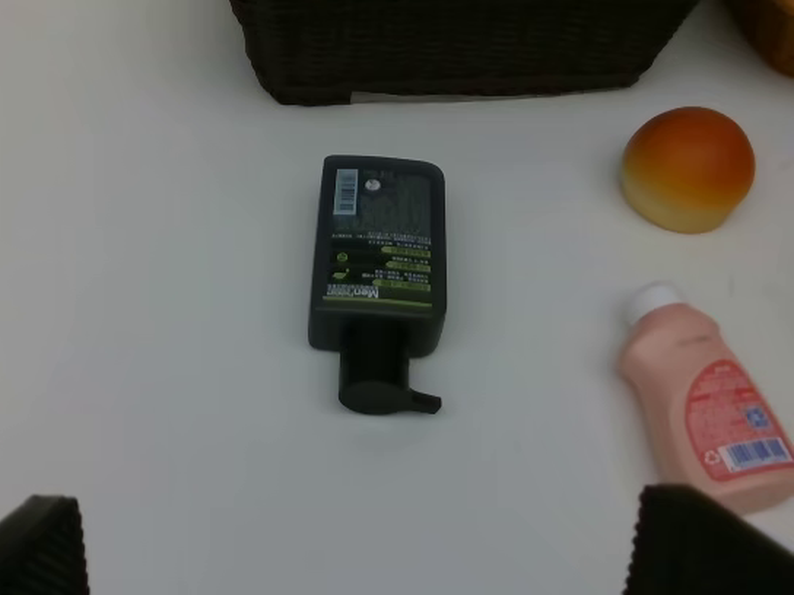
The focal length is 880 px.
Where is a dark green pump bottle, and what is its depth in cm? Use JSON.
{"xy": [378, 263], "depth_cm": 41.7}
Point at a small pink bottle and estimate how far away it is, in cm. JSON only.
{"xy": [711, 406], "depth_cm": 38.5}
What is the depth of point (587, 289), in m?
0.462
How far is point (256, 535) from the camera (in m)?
0.375
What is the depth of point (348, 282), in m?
0.410
